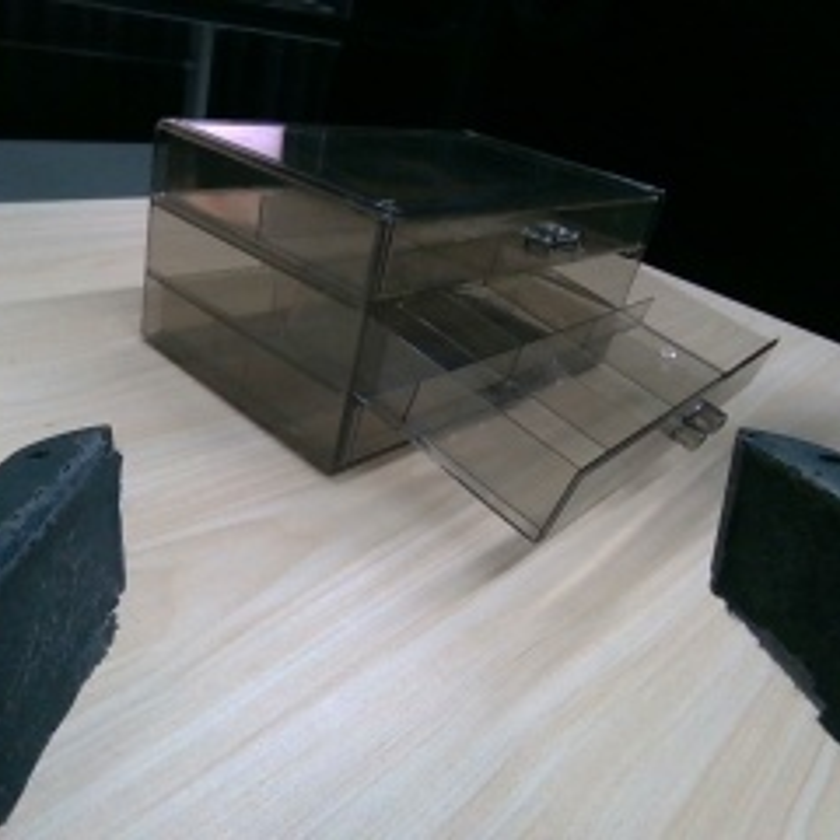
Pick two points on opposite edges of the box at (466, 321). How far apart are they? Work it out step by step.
True size ≈ 25.7 cm
Edge pixels: (152, 218), (714, 403)
Apparent size = √((714 − 152)² + (403 − 218)²) = 592 px
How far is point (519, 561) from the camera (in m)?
0.288
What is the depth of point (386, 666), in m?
0.230
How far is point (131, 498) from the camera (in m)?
0.270
